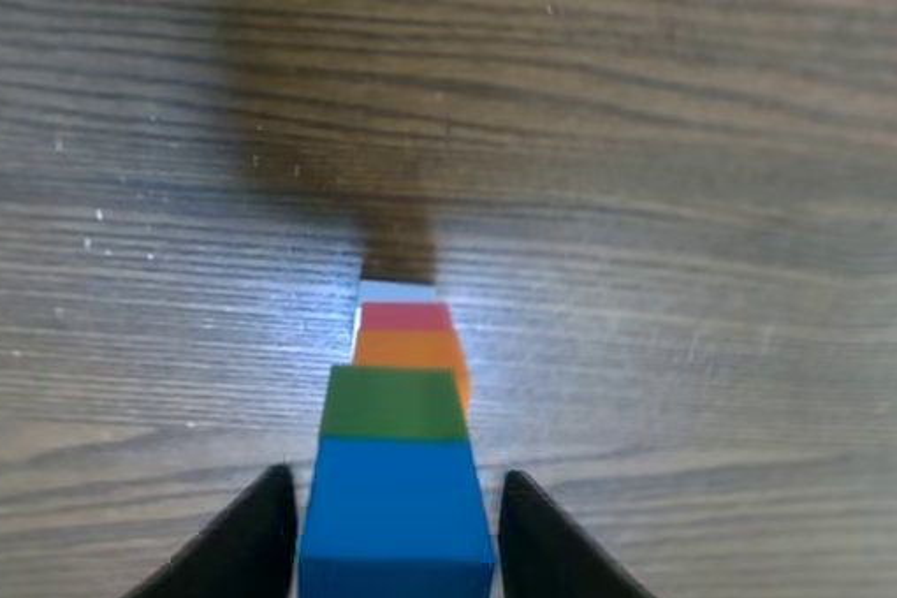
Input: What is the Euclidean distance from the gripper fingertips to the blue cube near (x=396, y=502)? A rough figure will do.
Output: 19 mm
